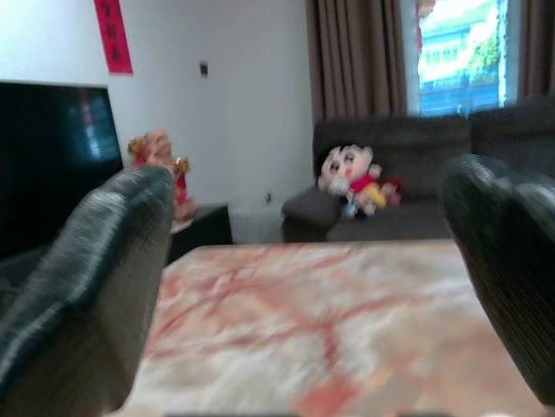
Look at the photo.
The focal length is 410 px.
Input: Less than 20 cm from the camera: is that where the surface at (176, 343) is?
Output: No.
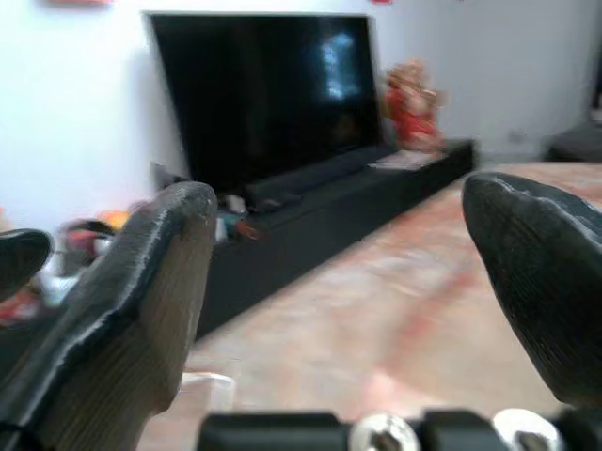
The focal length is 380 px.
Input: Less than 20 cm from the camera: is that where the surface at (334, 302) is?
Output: No.
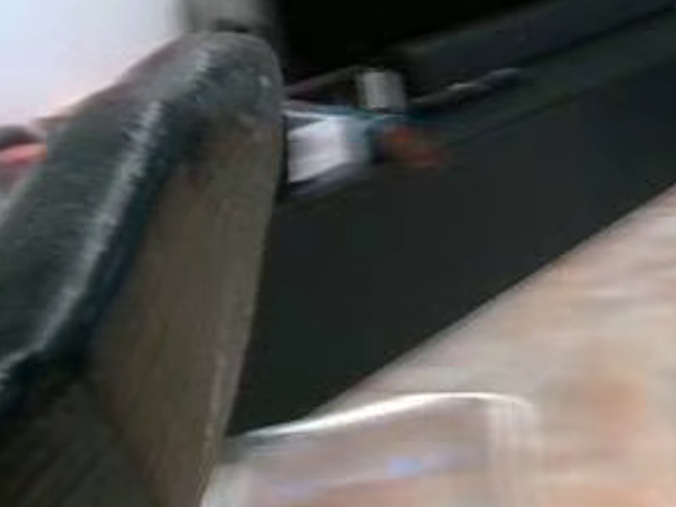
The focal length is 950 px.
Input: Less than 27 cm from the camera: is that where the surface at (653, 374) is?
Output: No.
